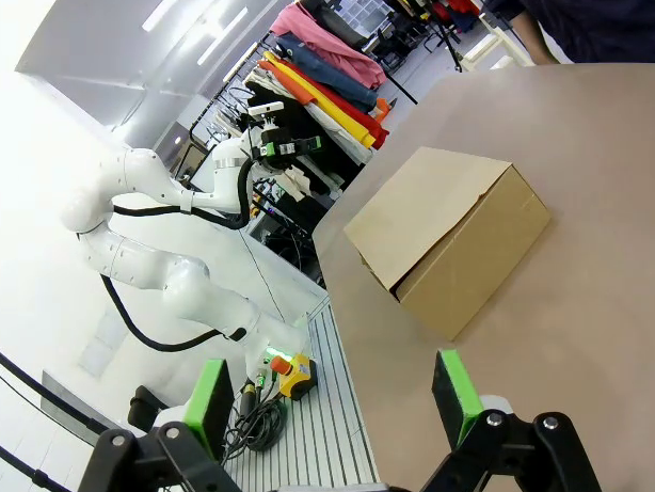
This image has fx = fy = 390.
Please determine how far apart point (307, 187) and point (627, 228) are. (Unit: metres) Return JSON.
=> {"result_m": 1.86}
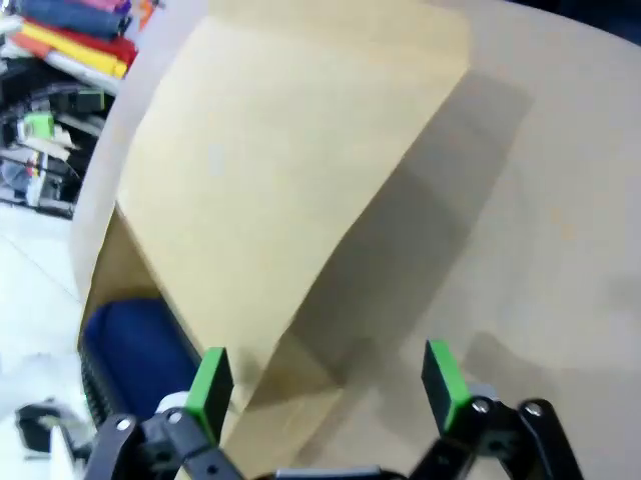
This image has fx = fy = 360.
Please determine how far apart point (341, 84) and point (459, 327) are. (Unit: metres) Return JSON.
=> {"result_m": 0.14}
